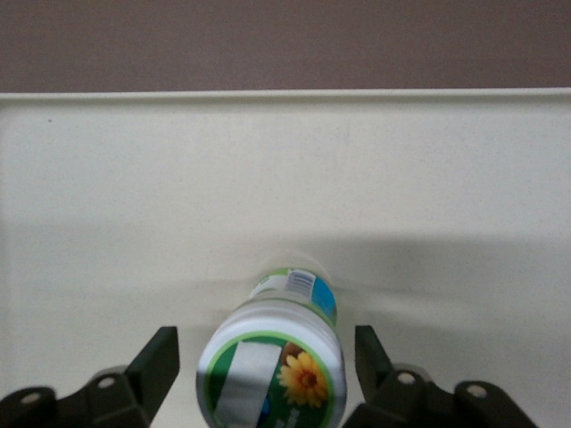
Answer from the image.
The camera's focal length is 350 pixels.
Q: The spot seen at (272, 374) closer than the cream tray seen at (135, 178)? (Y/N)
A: Y
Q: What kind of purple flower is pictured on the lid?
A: The flower is yellow-orange, not purple.
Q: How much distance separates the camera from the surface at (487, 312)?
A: Around 19.1cm.
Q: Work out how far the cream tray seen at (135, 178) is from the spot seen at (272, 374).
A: roughly 14.6cm
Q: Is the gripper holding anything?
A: The container is between the two black fingers, but they don't appear to be gripping it.
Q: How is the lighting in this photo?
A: It is rather dim, with a soft shadow across the pale surface.
